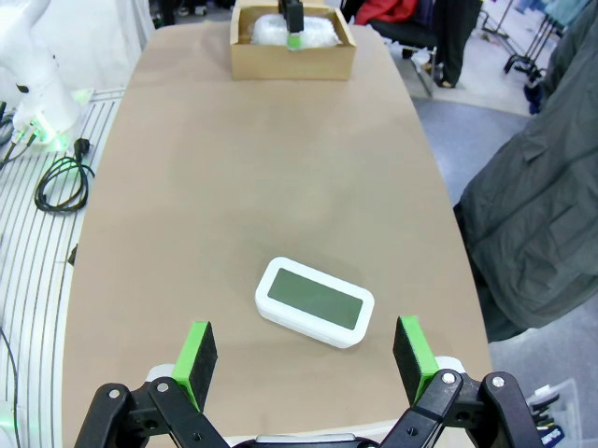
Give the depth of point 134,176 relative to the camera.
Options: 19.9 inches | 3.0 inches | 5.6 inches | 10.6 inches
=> 19.9 inches
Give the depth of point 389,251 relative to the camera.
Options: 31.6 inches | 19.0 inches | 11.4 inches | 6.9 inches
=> 19.0 inches
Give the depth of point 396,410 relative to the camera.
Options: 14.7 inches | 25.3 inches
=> 14.7 inches
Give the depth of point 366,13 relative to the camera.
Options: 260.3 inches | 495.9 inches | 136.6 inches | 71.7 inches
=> 71.7 inches
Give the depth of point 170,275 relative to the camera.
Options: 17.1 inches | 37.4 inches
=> 17.1 inches
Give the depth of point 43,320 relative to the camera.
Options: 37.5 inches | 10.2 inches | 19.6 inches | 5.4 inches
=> 19.6 inches
